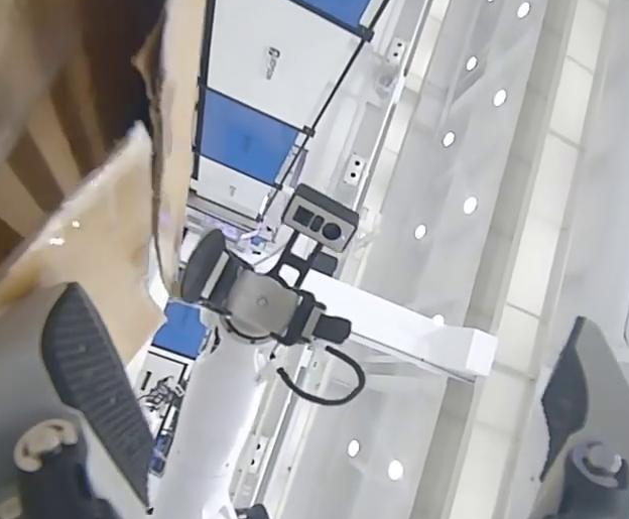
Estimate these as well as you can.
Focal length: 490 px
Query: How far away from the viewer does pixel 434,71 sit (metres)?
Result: Roughly 7.09 meters.
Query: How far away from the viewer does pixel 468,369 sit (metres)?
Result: Roughly 5.33 meters.
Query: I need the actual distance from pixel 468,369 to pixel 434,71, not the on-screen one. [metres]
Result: Roughly 4.34 meters.
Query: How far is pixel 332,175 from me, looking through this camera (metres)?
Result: Roughly 6.79 meters.
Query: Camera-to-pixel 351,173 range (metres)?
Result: Roughly 6.85 meters.
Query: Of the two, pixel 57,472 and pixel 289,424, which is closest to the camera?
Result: Pixel 57,472.
